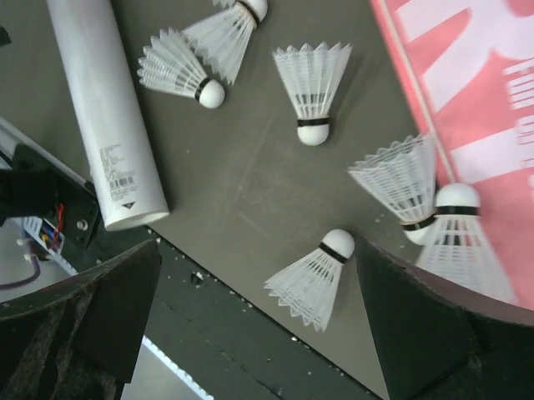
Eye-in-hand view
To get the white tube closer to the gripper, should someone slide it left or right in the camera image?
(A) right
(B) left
(A) right
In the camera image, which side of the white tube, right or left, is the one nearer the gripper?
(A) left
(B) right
(B) right
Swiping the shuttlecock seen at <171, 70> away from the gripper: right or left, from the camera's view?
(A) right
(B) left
(B) left
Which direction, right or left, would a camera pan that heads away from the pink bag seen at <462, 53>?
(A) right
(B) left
(B) left
